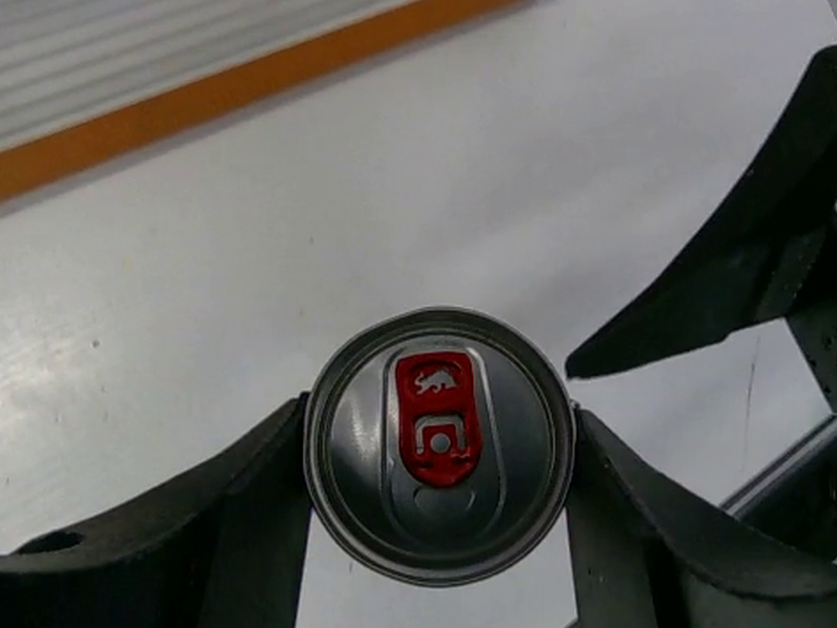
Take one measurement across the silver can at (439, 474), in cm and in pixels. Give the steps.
Physical size ≈ 5.1 cm
Edges: (439, 309), (439, 586)
Apparent size = 586 - 309 = 277 px
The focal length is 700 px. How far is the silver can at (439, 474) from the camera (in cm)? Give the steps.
Distance from the camera = focal length * physical size / apparent size = 700 * 5.1 / 277 = 12.9 cm
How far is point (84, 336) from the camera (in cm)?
34.7
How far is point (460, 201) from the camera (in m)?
0.431
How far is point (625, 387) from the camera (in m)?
0.466
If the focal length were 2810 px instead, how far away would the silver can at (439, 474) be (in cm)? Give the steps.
Distance from the camera = focal length * physical size / apparent size = 2810 * 5.1 / 277 = 51.7 cm
